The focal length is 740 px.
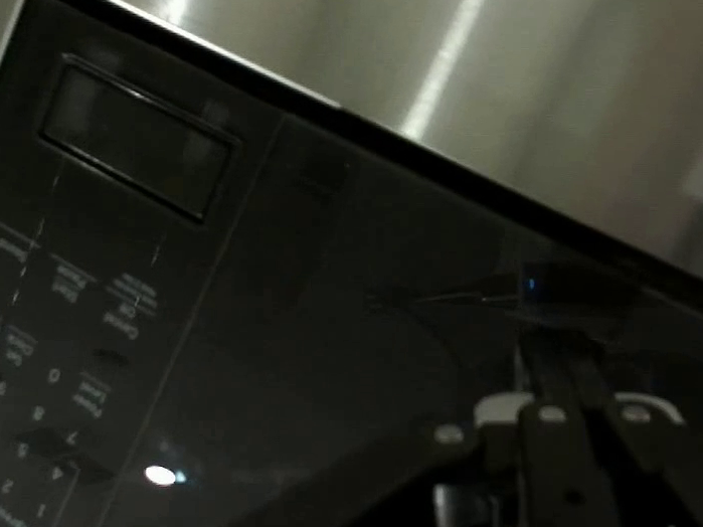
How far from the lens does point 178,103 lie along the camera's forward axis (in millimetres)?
233

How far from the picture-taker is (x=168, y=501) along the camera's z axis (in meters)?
0.23

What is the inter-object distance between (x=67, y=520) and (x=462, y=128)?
173 millimetres

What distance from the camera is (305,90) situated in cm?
22.0

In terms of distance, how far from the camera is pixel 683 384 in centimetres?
18.2

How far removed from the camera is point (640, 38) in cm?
18.9

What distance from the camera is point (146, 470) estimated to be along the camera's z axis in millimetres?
231

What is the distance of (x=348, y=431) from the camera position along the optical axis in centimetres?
21.1

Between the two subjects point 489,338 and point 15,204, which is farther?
point 15,204

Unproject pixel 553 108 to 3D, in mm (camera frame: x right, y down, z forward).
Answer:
(54, -41, 196)

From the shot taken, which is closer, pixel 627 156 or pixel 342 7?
pixel 627 156

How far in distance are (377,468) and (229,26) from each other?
6.36 inches

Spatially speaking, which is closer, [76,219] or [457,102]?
[457,102]

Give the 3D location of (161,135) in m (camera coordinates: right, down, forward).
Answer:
(-0.058, -0.039, 0.234)

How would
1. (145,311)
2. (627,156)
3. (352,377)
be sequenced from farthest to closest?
(145,311) > (352,377) > (627,156)

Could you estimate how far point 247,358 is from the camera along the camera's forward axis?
0.727 feet

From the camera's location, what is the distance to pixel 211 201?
0.23 metres

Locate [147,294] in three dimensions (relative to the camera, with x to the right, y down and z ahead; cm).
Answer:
(-6.2, 1.0, 23.3)

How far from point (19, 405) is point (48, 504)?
33 mm

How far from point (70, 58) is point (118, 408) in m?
0.11

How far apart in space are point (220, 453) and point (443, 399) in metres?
0.07

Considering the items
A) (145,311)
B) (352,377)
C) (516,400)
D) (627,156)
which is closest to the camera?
(516,400)
